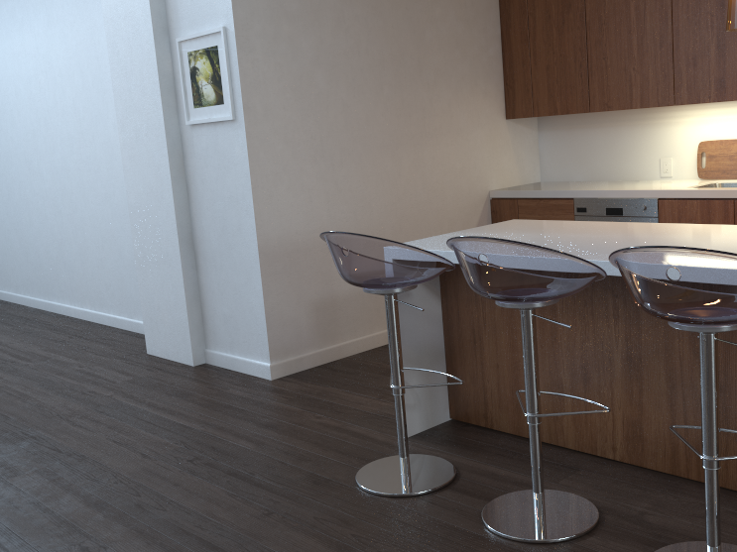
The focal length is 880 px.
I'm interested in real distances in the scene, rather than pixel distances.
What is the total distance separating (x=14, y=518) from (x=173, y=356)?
2294 mm

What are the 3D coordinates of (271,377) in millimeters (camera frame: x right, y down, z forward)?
(-555, 577, 5027)

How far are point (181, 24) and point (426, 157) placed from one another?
1.75m

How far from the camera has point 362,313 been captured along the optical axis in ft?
18.0

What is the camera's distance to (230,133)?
4919mm

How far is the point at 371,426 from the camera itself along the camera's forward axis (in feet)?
13.5

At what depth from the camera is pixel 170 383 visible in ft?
16.9

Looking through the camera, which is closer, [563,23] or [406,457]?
[406,457]

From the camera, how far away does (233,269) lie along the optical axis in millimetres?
5143

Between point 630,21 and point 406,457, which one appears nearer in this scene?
point 406,457

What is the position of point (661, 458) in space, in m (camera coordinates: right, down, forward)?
(1.10, 0.68, 3.30)

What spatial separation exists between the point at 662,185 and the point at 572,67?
3.27 feet

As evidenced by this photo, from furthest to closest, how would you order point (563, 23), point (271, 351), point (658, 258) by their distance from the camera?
point (563, 23) → point (271, 351) → point (658, 258)

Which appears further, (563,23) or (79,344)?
(79,344)

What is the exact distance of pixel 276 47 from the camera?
4.91m

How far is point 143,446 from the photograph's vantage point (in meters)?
4.11

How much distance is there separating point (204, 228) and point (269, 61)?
1086mm

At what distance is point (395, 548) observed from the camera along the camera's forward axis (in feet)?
9.55

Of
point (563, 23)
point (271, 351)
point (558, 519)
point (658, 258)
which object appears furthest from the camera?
point (563, 23)

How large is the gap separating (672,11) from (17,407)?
444cm

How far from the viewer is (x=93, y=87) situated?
21.3 ft

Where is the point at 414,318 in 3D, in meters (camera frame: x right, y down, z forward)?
(0.20, 0.19, 3.90)

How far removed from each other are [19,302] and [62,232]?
1412mm
